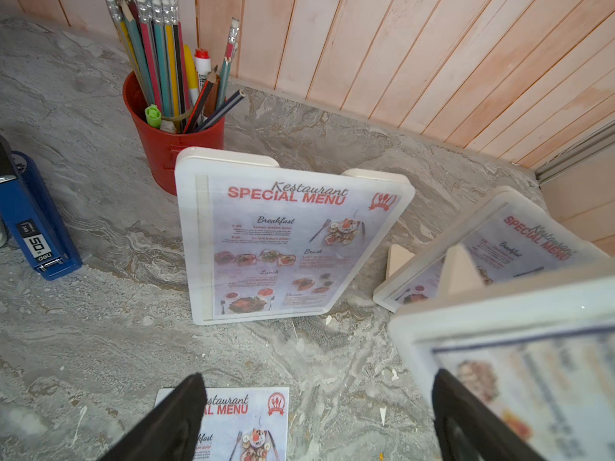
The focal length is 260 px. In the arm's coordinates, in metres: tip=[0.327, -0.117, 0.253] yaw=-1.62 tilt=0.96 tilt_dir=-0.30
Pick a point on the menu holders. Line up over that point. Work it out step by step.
Menu holders: pixel (286, 246)
Where the gripper would land: (247, 372)
Error right in the image: about 0.007 m
Error up in the image: about 0.090 m
Image right, in the arm's axes = (cos(yaw), sin(yaw)) = (cos(-1.62), sin(-1.62)) = (-0.049, -0.999)
Image up, in the arm's axes = (-sin(yaw), cos(yaw)) = (0.999, -0.049)
Move = error right * image right + error up * image up = 0.007 * (-0.049, -0.999) + 0.090 * (0.999, -0.049) = (0.090, -0.011) m
New position = tip + move = (0.327, -0.117) + (0.090, -0.011) = (0.417, -0.128) m
Distance to move = sqrt(0.090^2 + (-0.011)^2) = 0.091 m
Lined up before moving (within 0.02 m)? 0.091 >= 0.02, so no
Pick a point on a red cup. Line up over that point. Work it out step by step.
Red cup: pixel (163, 151)
Where the gripper would land: (247, 372)
Error right in the image: about -0.117 m
Error up in the image: about 0.192 m
Image right, in the arm's axes = (cos(yaw), sin(yaw)) = (cos(-1.62), sin(-1.62)) = (-0.049, -0.999)
Image up, in the arm's axes = (-sin(yaw), cos(yaw)) = (0.999, -0.049)
Move = error right * image right + error up * image up = -0.117 * (-0.049, -0.999) + 0.192 * (0.999, -0.049) = (0.198, 0.107) m
New position = tip + move = (0.327, -0.117) + (0.198, 0.107) = (0.525, -0.010) m
Distance to move = sqrt(0.198^2 + 0.107^2) = 0.225 m
Lined up before moving (within 0.02 m)? 0.225 >= 0.02, so no
